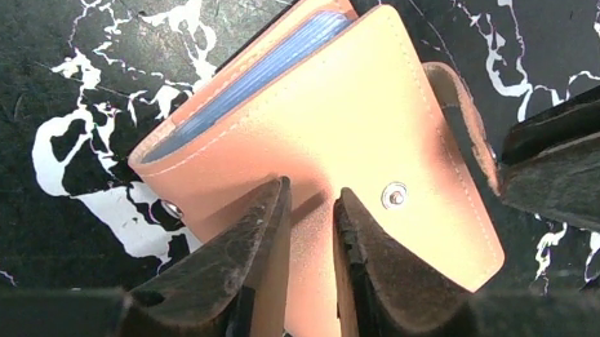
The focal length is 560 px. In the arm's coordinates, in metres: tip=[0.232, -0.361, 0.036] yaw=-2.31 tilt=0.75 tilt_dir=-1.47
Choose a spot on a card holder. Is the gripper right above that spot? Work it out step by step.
Card holder: pixel (316, 112)
Going straight down, the gripper lands at: (302, 190)
Error right in the picture ≈ 0.005 m
Error up in the picture ≈ 0.022 m
Picture right, in the arm's axes = (cos(yaw), sin(yaw)) = (cos(-2.31), sin(-2.31)) = (-0.674, -0.739)
Picture up, in the arm's axes = (-sin(yaw), cos(yaw)) = (0.739, -0.674)
Move = error right × picture right + error up × picture up = 0.005 × (-0.674, -0.739) + 0.022 × (0.739, -0.674) = (0.013, -0.019) m
Target = tip + move = (0.232, -0.361) + (0.013, -0.019) = (0.245, -0.380) m
Length of the move = √(0.013² + (-0.019)²) = 0.023 m
Lined up (within 0.02 m)? 0.023 ≥ 0.02, so no
